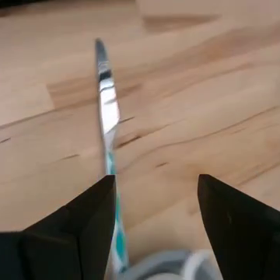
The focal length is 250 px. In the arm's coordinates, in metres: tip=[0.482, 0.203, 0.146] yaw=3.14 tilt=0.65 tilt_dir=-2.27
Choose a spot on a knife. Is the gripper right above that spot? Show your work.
Knife: at (108, 117)
Going straight down, the gripper lands at: (84, 181)
Error right in the picture ~ 0.020 m
Error up in the picture ~ 0.061 m
Picture right, in the arm's axes = (cos(yaw), sin(yaw)) = (cos(3.14), sin(3.14)) = (-1.000, 0.002)
Picture up, in the arm's axes = (-sin(yaw), cos(yaw)) = (-0.002, -1.000)
Move = error right * picture right + error up * picture up = 0.020 * (-1.000, 0.002) + 0.061 * (-0.002, -1.000) = (-0.020, -0.061) m
Goal = tip + move = (0.482, 0.203) + (-0.020, -0.061) = (0.462, 0.142) m
Distance to move = sqrt((-0.020)**2 + (-0.061)**2) = 0.064 m
Lined up (within 0.02 m)? 0.064 >= 0.02, so no
